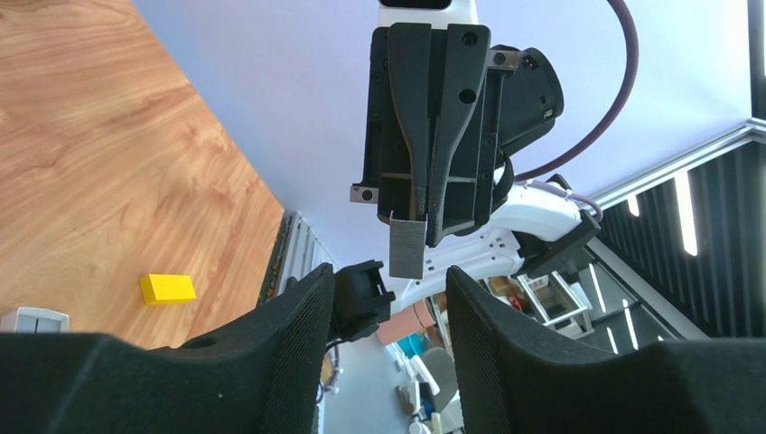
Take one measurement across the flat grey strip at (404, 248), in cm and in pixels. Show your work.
True span ≈ 1.3 cm
Opposite edges: (389, 247), (424, 250)
Apparent span = √((424 − 389)² + (250 − 247)²) = 35 px
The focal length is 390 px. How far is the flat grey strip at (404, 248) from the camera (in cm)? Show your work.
Distance = focal length × true span ÷ apparent span = 390 × 1.3 ÷ 35 = 14.5 cm
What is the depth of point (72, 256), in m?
0.29
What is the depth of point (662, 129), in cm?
76.9
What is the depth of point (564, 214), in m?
0.46
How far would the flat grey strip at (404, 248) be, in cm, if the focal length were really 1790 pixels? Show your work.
Distance = focal length × true span ÷ apparent span = 1790 × 1.3 ÷ 35 = 66.5 cm
